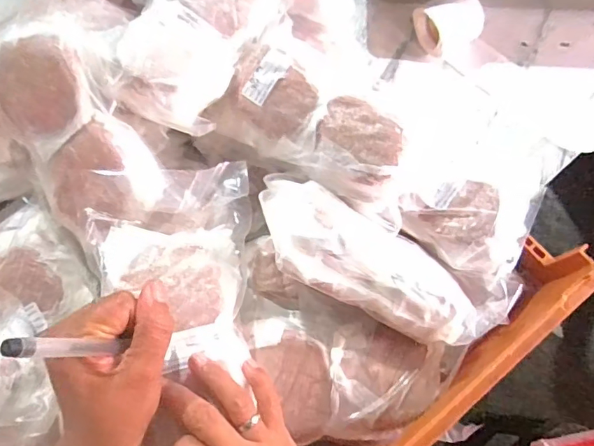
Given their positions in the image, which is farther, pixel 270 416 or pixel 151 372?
pixel 270 416

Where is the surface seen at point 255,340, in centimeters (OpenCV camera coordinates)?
(-3.4, 9.5, 39.1)

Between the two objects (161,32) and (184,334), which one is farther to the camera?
(161,32)

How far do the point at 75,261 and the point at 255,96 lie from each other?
0.22 m

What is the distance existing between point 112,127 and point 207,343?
0.616ft

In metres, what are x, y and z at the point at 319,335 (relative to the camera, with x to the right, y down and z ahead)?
(0.019, 0.094, 0.402)

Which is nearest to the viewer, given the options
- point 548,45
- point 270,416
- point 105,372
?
point 105,372

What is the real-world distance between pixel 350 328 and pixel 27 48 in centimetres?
34.7

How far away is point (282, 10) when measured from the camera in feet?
1.52

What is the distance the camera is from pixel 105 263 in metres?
0.36

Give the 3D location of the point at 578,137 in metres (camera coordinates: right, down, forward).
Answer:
(0.332, -0.101, 0.571)

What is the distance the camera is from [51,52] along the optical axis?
382 millimetres

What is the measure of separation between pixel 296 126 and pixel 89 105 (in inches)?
6.73

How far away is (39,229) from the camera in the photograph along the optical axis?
0.42 m

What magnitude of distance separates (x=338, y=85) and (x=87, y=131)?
9.42 inches

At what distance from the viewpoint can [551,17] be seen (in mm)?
641

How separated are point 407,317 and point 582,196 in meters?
1.28

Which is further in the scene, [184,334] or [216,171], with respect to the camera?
[216,171]

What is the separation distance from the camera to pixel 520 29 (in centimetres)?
63.8

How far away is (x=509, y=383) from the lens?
1.25 m

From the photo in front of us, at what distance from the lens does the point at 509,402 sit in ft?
4.08

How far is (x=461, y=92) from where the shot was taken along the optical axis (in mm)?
606

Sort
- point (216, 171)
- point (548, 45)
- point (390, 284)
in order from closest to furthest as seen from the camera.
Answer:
point (390, 284)
point (216, 171)
point (548, 45)
